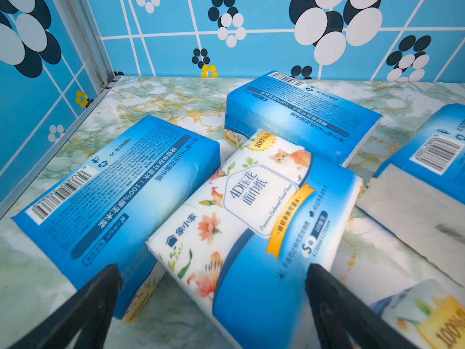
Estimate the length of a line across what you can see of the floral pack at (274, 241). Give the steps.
Real size: about 13.0 cm
Edges: (204, 313), (347, 169)
Apparent size = sqrt((347 - 204)^2 + (313 - 169)^2) = 203 px
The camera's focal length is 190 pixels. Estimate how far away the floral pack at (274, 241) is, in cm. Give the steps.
Depth = focal length * real size / apparent size = 190 * 13.0 / 203 = 12.2 cm
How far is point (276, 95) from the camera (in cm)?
21.0
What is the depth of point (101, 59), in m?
0.420
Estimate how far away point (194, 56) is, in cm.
41.5
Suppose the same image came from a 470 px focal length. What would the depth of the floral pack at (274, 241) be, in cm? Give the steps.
Depth = focal length * real size / apparent size = 470 * 13.0 / 203 = 30.1 cm
